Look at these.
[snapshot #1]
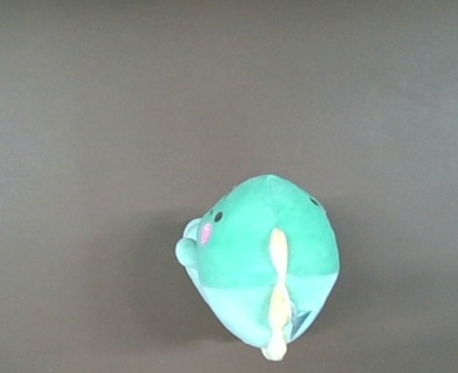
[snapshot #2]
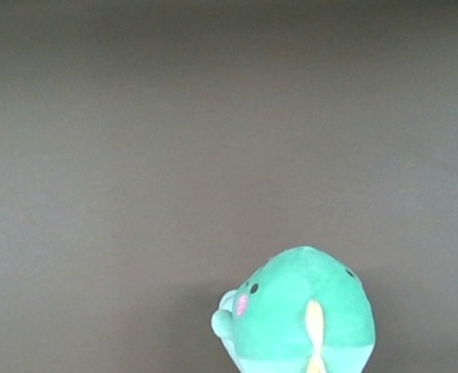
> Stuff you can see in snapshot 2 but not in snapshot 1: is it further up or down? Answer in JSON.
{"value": "up"}
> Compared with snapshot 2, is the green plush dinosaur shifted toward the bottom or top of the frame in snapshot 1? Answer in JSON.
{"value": "top"}
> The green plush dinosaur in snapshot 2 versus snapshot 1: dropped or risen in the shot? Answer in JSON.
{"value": "dropped"}
